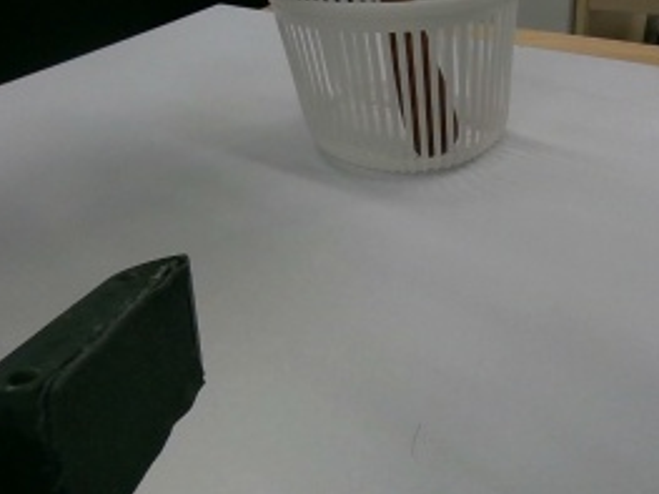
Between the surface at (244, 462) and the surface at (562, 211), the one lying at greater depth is the surface at (562, 211).
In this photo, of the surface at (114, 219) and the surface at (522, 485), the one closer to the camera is the surface at (522, 485).
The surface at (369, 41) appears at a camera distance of 25cm.
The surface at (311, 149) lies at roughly 35cm from the camera.
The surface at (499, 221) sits 26cm from the camera.
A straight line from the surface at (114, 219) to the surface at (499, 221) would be 21cm long.
